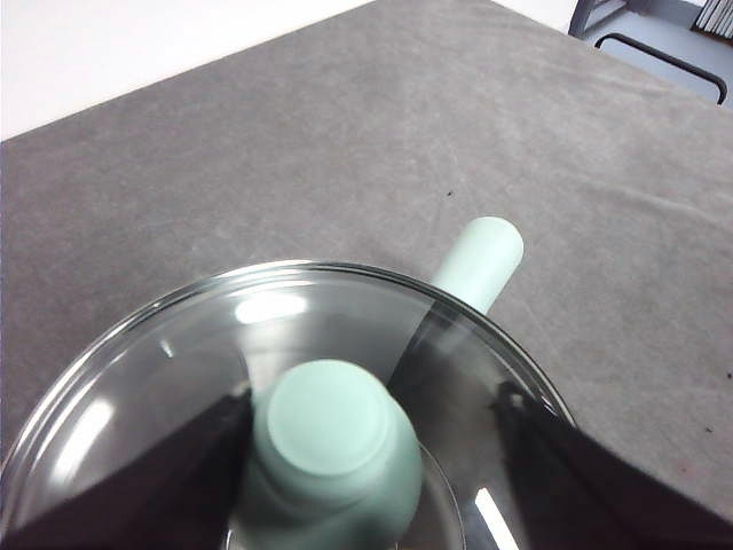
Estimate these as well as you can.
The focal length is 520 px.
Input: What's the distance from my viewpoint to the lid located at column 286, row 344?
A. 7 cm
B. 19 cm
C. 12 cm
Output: B.
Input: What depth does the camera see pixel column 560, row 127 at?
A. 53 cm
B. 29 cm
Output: A.
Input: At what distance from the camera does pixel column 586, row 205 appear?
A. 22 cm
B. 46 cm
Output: B.
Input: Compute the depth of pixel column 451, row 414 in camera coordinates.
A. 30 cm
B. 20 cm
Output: B.
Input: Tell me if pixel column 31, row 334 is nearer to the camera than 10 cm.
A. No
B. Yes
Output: A.
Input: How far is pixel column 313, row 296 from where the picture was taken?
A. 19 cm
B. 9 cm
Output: A.
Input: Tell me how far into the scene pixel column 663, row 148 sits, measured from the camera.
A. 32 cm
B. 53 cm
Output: B.
